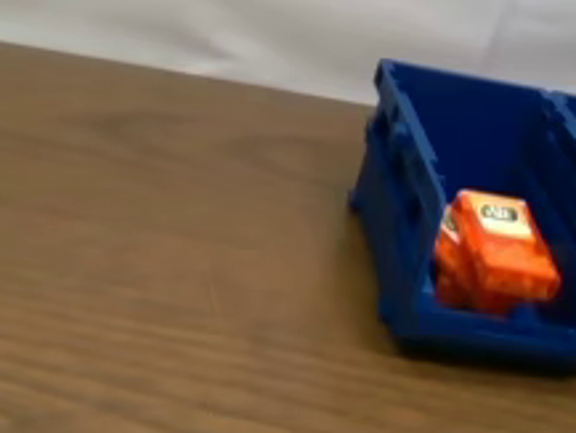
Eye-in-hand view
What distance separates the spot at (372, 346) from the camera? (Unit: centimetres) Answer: Depth: 39.9 cm.
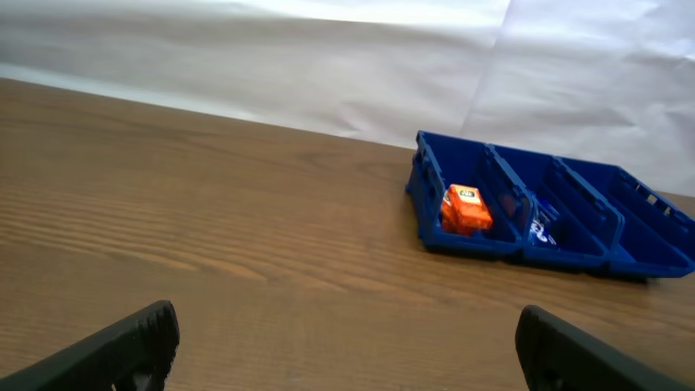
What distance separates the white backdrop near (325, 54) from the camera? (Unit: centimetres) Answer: Depth: 53.2 cm.
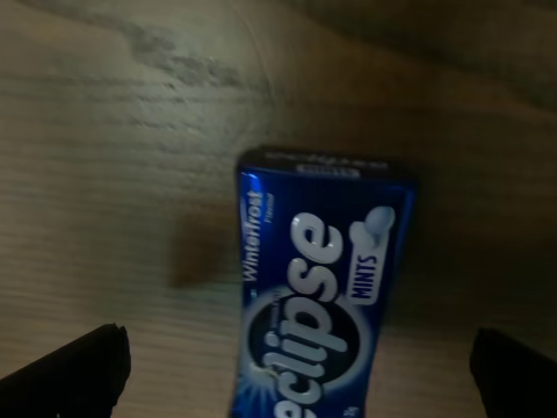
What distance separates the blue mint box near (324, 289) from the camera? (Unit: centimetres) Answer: Depth: 8.2 cm.
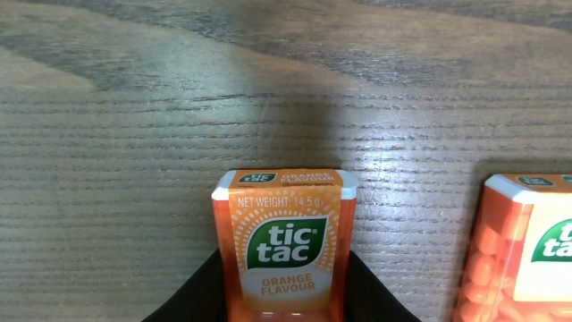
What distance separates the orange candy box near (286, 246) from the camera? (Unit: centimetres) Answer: Depth: 7.5 cm.
